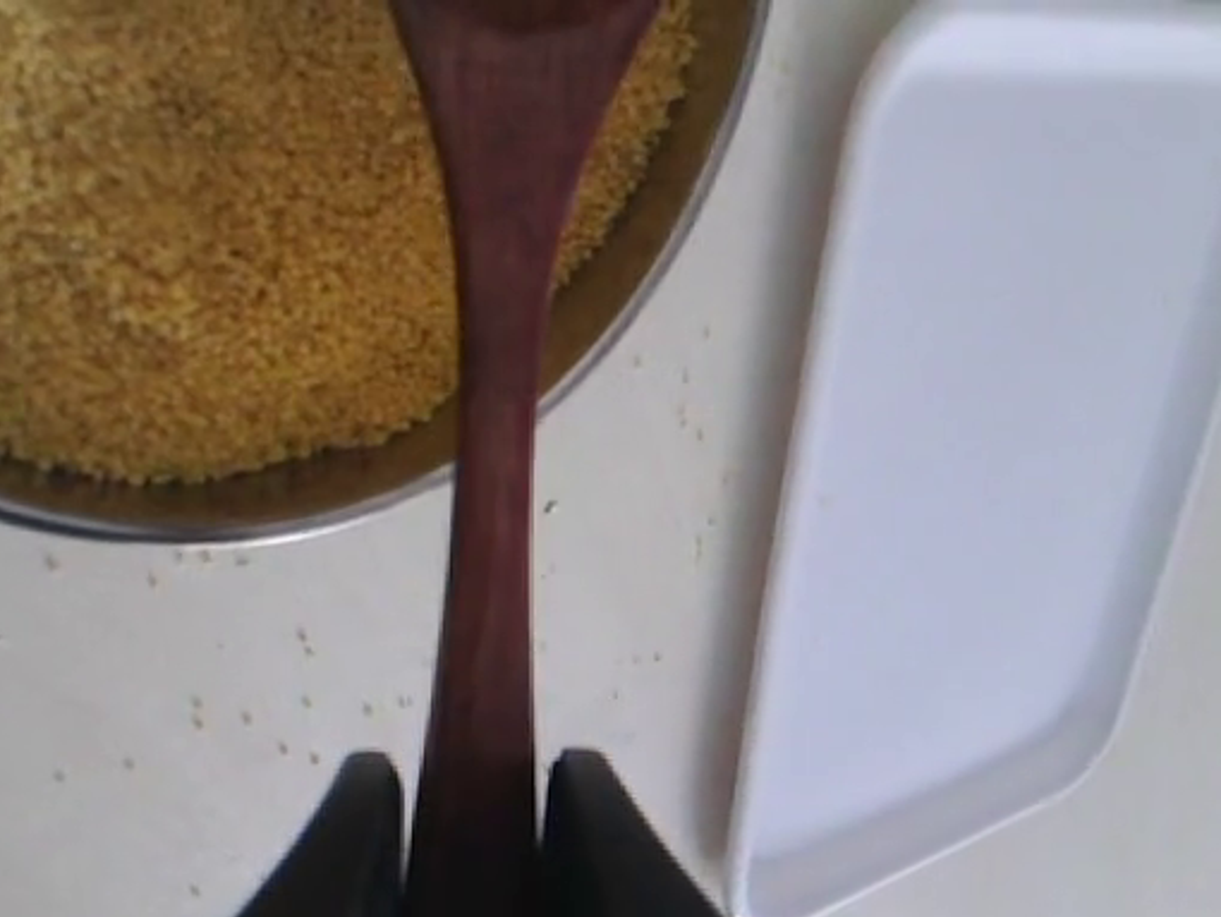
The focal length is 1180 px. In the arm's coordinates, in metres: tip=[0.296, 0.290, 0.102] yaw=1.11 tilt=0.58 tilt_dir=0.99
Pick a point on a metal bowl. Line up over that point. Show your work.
Metal bowl: at (331, 489)
Spot straight below the gripper: (123, 483)
Gap right in the picture ≈ 0.009 m
Gap up in the picture ≈ 0.019 m
Picture right, in the arm's axes = (cos(yaw), sin(yaw)) = (cos(1.11), sin(1.11)) = (0.445, 0.896)
Picture up, in the arm's axes = (-sin(yaw), cos(yaw)) = (-0.896, 0.445)
Move = gap right × picture right + gap up × picture up = 0.009 × (0.445, 0.896) + 0.019 × (-0.896, 0.445) = (-0.013, 0.017) m
Target = tip + move = (0.296, 0.290) + (-0.013, 0.017) = (0.283, 0.307) m
Distance to move = √((-0.013)² + 0.017²) = 0.021 m
Lined up already (within 0.02 m)? 0.021 ≥ 0.02, so no
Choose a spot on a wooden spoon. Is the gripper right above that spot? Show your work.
Wooden spoon: at (518, 73)
Spot straight below the gripper: (123, 483)
Gap right in the picture ≈ 0.011 m
Gap up in the picture ≈ 0.072 m
Picture right, in the arm's axes = (cos(yaw), sin(yaw)) = (cos(1.11), sin(1.11)) = (0.445, 0.896)
Picture up, in the arm's axes = (-sin(yaw), cos(yaw)) = (-0.896, 0.445)
Move = gap right × picture right + gap up × picture up = 0.011 × (0.445, 0.896) + 0.072 × (-0.896, 0.445) = (-0.060, 0.042) m
Target = tip + move = (0.296, 0.290) + (-0.060, 0.042) = (0.236, 0.332) m
Distance to move = √((-0.060)² + 0.042²) = 0.073 m
Lined up (within 0.02 m)? 0.073 ≥ 0.02, so no
